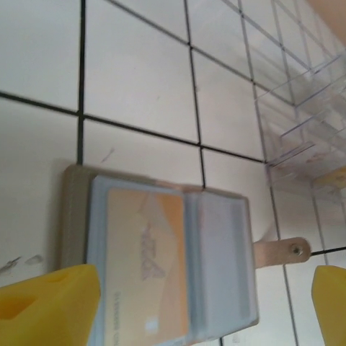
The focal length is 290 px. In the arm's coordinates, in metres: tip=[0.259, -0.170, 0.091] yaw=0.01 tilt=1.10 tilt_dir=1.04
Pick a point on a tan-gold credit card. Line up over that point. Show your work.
Tan-gold credit card: pixel (144, 263)
Going straight down, the gripper lands at: (92, 284)
Error right in the picture ≈ 0.026 m
Error up in the picture ≈ 0.012 m
Picture right, in the arm's axes = (cos(yaw), sin(yaw)) = (cos(0.01), sin(0.01)) = (1.000, 0.010)
Picture up, in the arm's axes = (-sin(yaw), cos(yaw)) = (-0.010, 1.000)
Move = error right × picture right + error up × picture up = 0.026 × (1.000, 0.010) + 0.012 × (-0.010, 1.000) = (0.026, 0.012) m
New position = tip + move = (0.259, -0.170) + (0.026, 0.012) = (0.285, -0.158) m
Distance to move = √(0.026² + 0.012²) = 0.029 m
Lined up already (within 0.02 m)? 0.029 ≥ 0.02, so no
